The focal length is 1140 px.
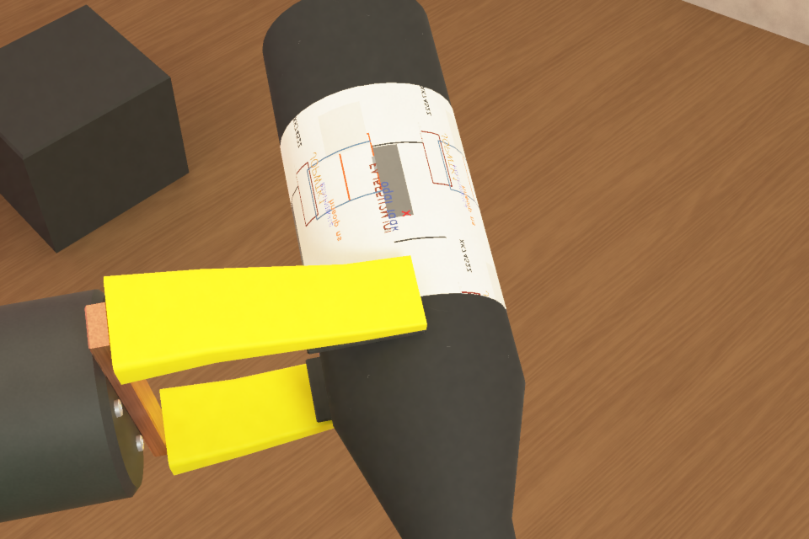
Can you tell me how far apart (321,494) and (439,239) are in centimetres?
131.8

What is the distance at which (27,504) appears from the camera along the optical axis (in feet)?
1.06

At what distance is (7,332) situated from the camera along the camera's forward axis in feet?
1.05

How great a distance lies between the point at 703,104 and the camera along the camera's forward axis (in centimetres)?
210.8

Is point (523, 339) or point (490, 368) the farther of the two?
point (523, 339)

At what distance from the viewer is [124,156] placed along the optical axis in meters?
1.83

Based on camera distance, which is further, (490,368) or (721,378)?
(721,378)

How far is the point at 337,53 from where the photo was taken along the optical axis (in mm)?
366

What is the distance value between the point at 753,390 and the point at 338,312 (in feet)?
5.00

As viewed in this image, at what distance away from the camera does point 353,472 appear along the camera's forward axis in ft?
5.36

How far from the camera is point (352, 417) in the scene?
32.9cm

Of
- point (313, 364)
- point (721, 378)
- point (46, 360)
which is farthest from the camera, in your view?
point (721, 378)

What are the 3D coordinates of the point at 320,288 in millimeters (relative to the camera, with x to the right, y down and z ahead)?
(-23, 5, 318)

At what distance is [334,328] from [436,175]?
0.07m

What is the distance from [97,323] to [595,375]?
1494 mm

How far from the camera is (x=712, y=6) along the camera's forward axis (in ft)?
7.42

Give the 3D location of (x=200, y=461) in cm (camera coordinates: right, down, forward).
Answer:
(-6.8, 6.4, 38.0)

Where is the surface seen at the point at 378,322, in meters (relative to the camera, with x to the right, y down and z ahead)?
(-0.007, 0.015, 0.316)

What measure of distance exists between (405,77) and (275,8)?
1.96m

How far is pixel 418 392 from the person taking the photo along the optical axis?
31.9cm

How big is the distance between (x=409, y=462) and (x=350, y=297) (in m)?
0.05

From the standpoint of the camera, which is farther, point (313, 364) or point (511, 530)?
point (313, 364)

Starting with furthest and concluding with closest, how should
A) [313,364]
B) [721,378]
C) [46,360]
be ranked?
[721,378] → [313,364] → [46,360]
